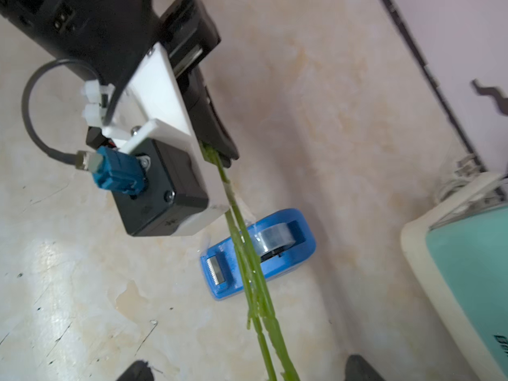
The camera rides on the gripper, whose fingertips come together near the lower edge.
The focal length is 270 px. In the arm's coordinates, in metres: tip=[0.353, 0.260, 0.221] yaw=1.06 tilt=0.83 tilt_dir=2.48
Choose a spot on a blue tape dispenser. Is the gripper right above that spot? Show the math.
Blue tape dispenser: at (282, 237)
Where the gripper would land: (215, 343)
Offset right in the image ≈ 0.057 m
Offset up in the image ≈ 0.091 m
Image right, in the arm's axes = (cos(yaw), sin(yaw)) = (cos(1.06), sin(1.06)) = (0.489, 0.872)
Image up, in the arm's axes = (-sin(yaw), cos(yaw)) = (-0.872, 0.489)
Move = offset right × image right + offset up × image up = 0.057 × (0.489, 0.872) + 0.091 × (-0.872, 0.489) = (-0.051, 0.094) m
Goal = tip + move = (0.353, 0.260) + (-0.051, 0.094) = (0.302, 0.354) m
Distance to move = √((-0.051)² + 0.094²) = 0.107 m
Lined up (within 0.02 m)? 0.107 ≥ 0.02, so no
